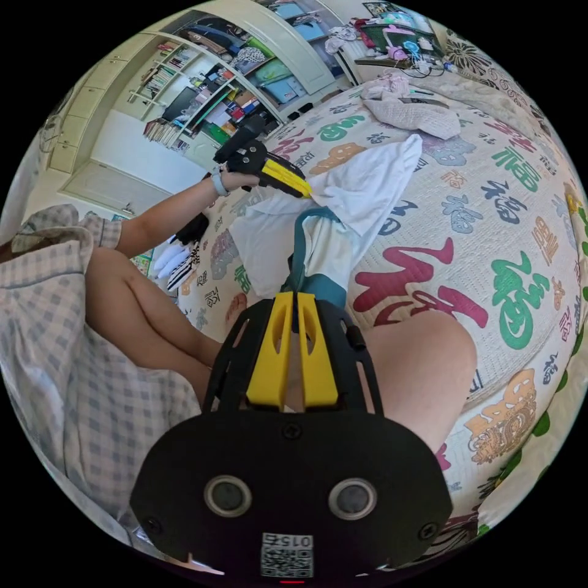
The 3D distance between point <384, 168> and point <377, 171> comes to 24 millimeters.
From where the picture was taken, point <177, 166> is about 1939 millimeters away.
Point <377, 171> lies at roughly 299 millimeters from the camera.
